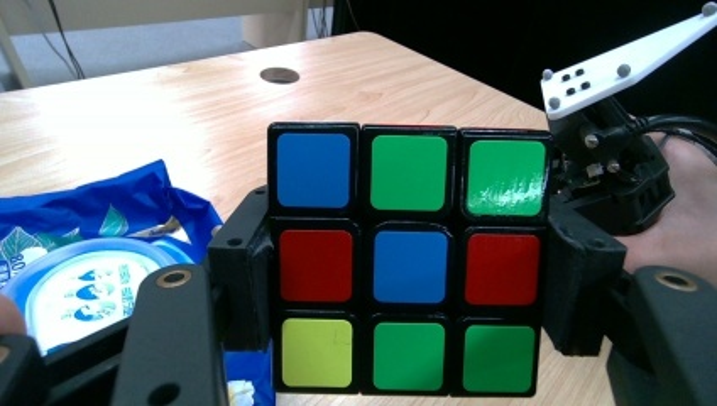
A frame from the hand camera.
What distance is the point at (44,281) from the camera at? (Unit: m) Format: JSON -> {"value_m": 0.170}
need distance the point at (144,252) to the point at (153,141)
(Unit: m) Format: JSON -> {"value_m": 0.164}
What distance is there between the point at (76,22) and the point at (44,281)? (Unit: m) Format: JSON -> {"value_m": 1.479}
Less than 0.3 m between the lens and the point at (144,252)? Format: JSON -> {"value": true}
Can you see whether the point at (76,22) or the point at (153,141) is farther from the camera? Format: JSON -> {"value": "point at (76,22)"}
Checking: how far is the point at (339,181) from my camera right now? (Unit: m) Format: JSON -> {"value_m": 0.084}
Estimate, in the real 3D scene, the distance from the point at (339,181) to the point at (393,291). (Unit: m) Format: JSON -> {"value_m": 0.028}
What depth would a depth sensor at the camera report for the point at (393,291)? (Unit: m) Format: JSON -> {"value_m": 0.084}
